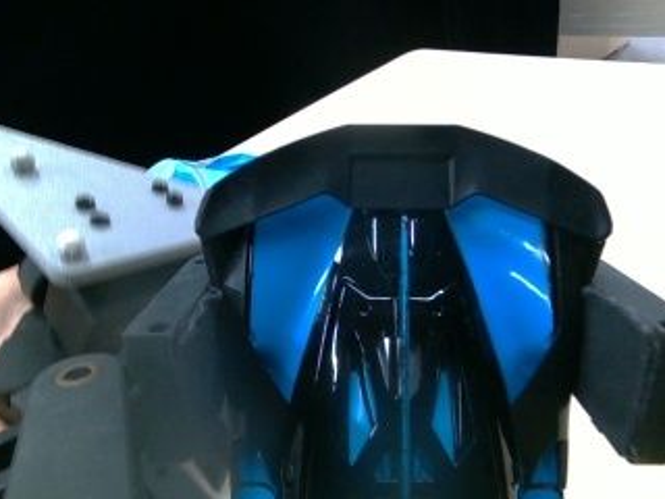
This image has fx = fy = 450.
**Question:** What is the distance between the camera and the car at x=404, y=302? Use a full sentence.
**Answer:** The car at x=404, y=302 lies at roughly 7.6cm from the camera.

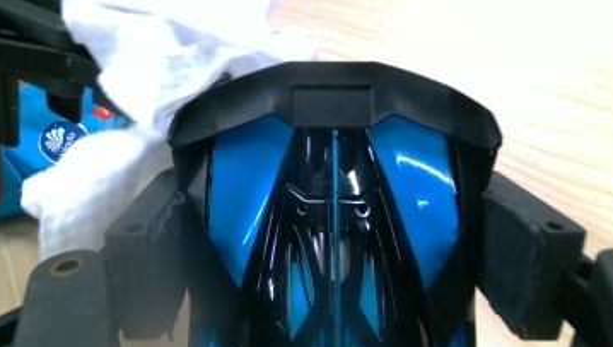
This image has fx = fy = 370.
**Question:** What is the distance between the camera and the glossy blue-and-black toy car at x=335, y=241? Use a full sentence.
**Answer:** The glossy blue-and-black toy car at x=335, y=241 lies at roughly 7.7cm from the camera.

